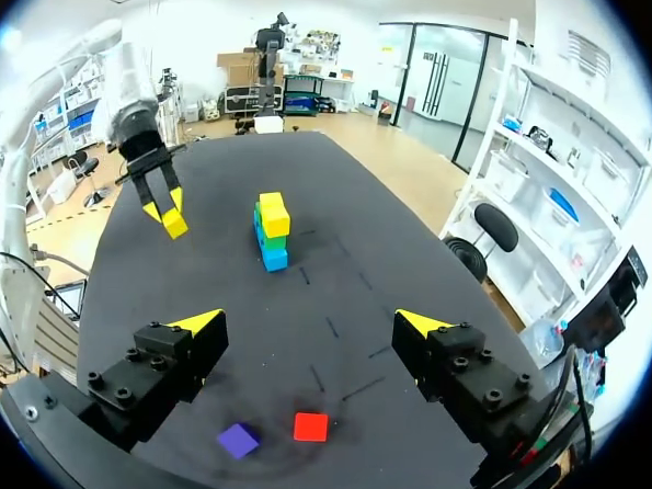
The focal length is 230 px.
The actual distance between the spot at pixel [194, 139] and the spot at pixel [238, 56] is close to 1666 millimeters.
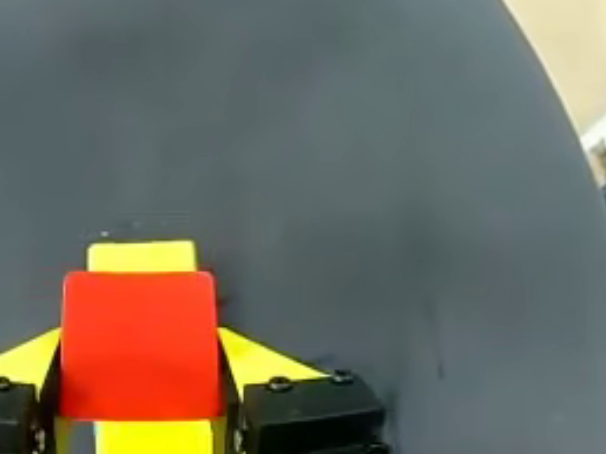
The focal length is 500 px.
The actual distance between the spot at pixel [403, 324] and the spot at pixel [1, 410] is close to 205 millimeters.
